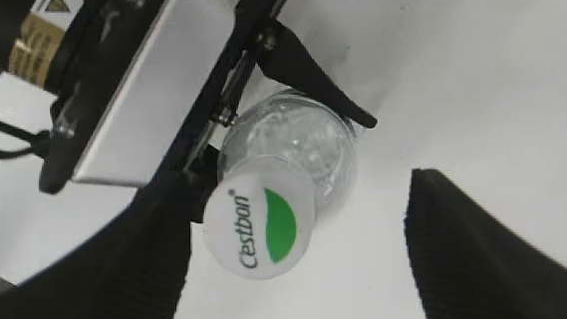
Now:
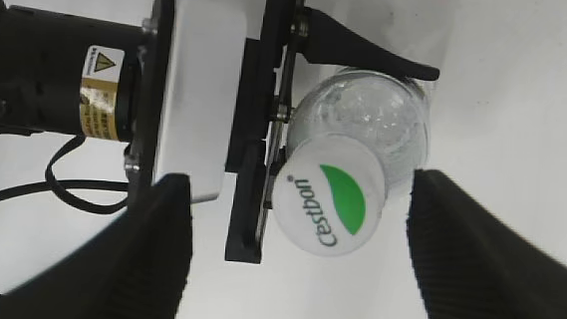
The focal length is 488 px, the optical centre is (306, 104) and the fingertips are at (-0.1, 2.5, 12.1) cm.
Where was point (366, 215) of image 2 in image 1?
[293, 248]
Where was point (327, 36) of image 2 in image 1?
[290, 56]
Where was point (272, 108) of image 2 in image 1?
[217, 108]
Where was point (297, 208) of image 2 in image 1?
[228, 223]
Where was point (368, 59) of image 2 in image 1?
[319, 89]
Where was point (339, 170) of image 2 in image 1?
[280, 198]
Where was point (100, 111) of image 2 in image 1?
[36, 53]
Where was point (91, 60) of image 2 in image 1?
out of view
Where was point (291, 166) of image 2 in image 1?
[234, 181]
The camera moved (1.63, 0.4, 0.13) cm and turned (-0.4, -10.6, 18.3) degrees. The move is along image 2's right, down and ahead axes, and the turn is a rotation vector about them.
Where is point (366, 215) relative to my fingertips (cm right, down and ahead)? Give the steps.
Same point in image 1: (293, 248)
Lens distortion: small
Corrected for the turn = (293, 248) rotated by (0.4, 10.6, -18.3) degrees = (429, 230)
Disparity in x = 429 - 366 = 63 px
Pixels from centre = 429 - 306 = 123 px
Depth = (focal length * move right - pixels from centre * move ahead) / disparity = (488 * 1.63 - 123 * 0.13) / 63 = (795.44 - 15.99) / 63 = 779.45 / 63 = 12.4 cm
Right of the camera = (x - centre x) * depth / focal length = (366 - 306) * 12.4 / 488 = 1.5 cm
Down from the camera = (y - centre y) * depth / focal length = (215 - 104) * 12.4 / 488 = 2.8 cm
Offset = (right, down, depth) - fingertips = (1.5, 2.8, 12.4) - (-0.1, 2.5, 12.1) = (1.6, 0.3, 0.3) cm
Between the fingers? yes
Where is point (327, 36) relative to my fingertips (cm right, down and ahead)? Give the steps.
Same point in image 1: (290, 56)
Lens distortion: small
Corrected for the turn = (290, 56) rotated by (0.4, 10.6, -18.3) degrees = (364, 45)
Disparity in x = 364 - 327 = 37 px
Pixels from centre = 364 - 306 = 58 px
Depth = (focal length * move right - pixels from centre * move ahead) / disparity = (488 * 1.63 - 58 * 0.13) / 37 = (795.44 - 7.54) / 37 = 787.9 / 37 = 21.3 cm
Right of the camera = (x - centre x) * depth / focal length = (327 - 306) * 21.3 / 488 = 0.9 cm
Down from the camera = (y - centre y) * depth / focal length = (36 - 104) * 21.3 / 488 = -3.0 cm
Offset = (right, down, depth) - fingertips = (0.9, -3.0, 21.3) - (-0.1, 2.5, 12.1) = (1.0, -5.5, 9.2) cm
Between the fingers? no
